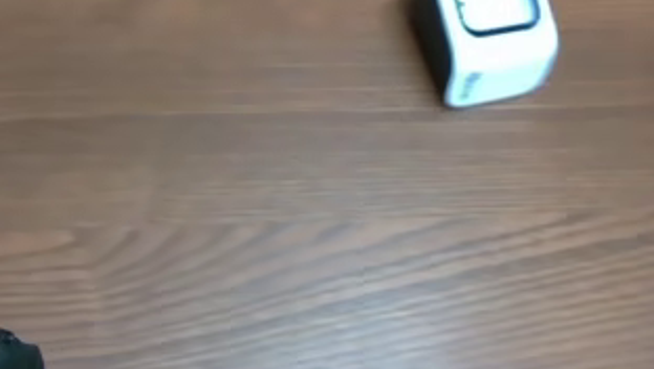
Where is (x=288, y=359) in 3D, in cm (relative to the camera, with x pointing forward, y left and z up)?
(44.3, 2.4, -11.0)

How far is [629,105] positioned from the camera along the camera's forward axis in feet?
1.872

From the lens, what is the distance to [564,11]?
608mm

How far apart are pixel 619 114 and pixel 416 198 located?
0.205 metres

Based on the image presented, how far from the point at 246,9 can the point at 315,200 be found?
0.586 ft

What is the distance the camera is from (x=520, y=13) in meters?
0.507

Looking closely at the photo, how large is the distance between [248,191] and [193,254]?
2.30 inches

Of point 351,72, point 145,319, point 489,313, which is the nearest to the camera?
point 145,319

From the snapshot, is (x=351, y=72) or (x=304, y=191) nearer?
(x=304, y=191)

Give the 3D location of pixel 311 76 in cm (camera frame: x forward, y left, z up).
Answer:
(53.8, 1.2, 8.6)

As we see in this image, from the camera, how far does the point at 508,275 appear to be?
0.488 meters

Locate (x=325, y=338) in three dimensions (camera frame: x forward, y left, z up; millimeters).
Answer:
(452, 0, -99)

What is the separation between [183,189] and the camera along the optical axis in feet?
1.584

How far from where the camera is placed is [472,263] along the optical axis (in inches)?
19.25

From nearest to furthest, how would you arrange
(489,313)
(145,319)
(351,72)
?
(145,319) → (489,313) → (351,72)

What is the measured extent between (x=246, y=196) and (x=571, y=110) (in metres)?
0.281

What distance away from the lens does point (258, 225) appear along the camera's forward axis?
47.9 cm

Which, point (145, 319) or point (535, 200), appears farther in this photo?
point (535, 200)

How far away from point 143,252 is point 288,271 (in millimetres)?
96

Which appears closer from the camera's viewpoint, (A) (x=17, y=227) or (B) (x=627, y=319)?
(A) (x=17, y=227)

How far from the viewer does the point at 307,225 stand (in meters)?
0.484

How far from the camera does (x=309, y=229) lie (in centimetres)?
48.3

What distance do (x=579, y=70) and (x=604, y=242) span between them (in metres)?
0.160
